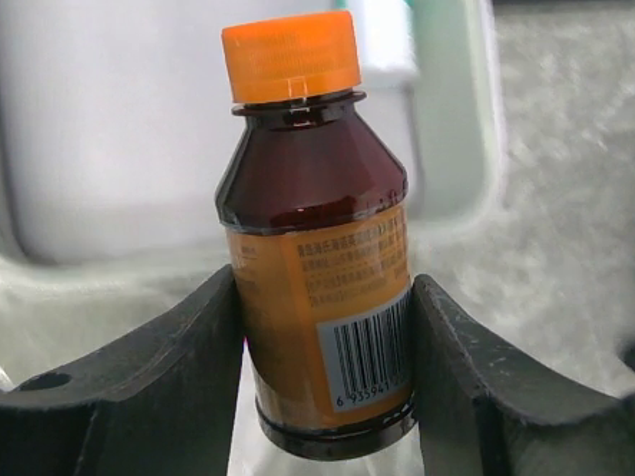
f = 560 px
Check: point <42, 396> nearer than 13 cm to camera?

yes

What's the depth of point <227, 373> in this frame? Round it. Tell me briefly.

From the viewpoint of this photo, point <227, 373> is 12 cm away.

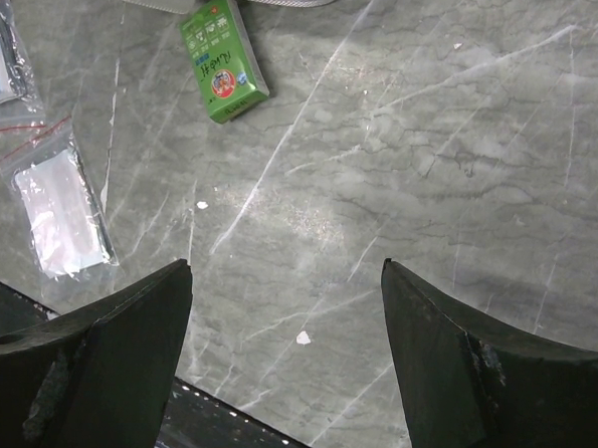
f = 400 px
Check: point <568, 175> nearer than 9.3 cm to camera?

no

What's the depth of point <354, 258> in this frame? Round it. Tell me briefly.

From the viewpoint of this photo, point <354, 258> is 22 cm away.

